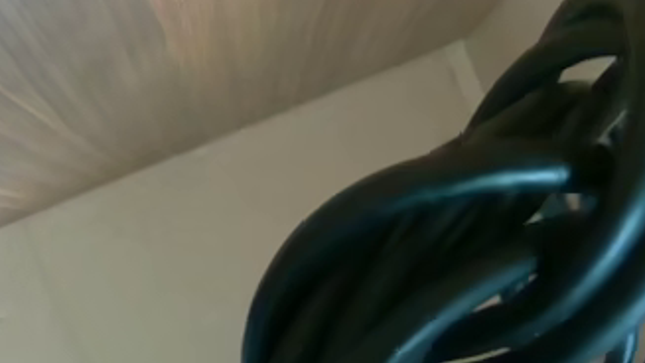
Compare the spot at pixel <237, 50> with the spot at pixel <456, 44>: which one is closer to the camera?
The spot at pixel <237, 50>.
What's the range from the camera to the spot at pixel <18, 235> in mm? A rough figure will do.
833 millimetres.
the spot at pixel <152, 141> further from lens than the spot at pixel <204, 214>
No.
